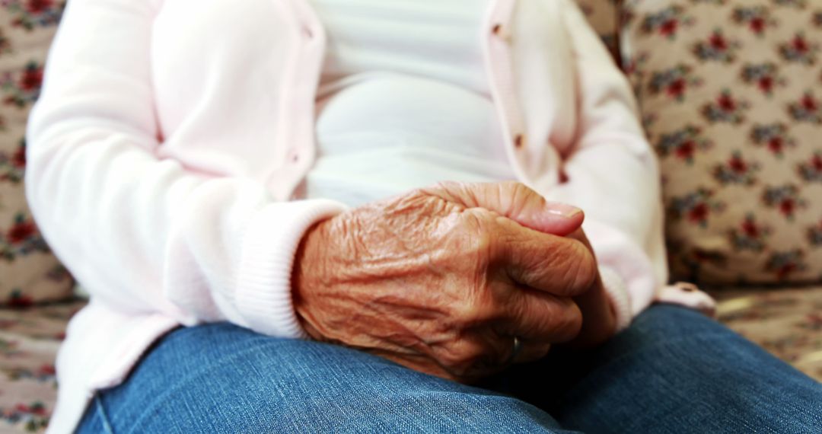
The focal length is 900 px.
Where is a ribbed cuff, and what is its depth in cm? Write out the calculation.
Position in the image: (275, 263)
Edge pixels: (256, 330), (297, 200)
Apparent span = sqrt((297 - 256)^2 + (330 - 200)^2) = 136 px
Actual span ≈ 7.0 cm
Distance = focal length * actual span / apparent span = 900 * 7.0 / 136 = 46.3 cm
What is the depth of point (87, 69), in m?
0.550
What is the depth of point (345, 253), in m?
0.458
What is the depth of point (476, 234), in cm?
42.9
